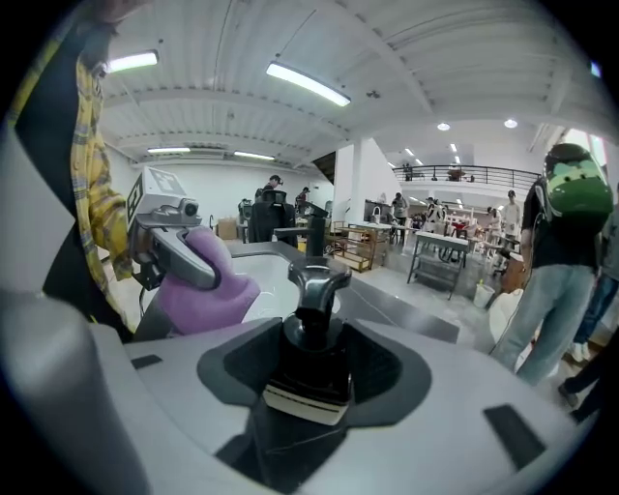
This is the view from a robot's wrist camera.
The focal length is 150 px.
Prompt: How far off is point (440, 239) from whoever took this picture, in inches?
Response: 62.7 inches

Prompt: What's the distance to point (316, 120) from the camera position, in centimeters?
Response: 245.2 centimeters

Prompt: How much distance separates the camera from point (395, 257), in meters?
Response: 2.568 meters

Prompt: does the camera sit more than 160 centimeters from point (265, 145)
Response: yes

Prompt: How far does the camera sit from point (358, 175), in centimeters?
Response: 284.5 centimeters

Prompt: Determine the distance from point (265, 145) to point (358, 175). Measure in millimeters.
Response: 2825 millimeters

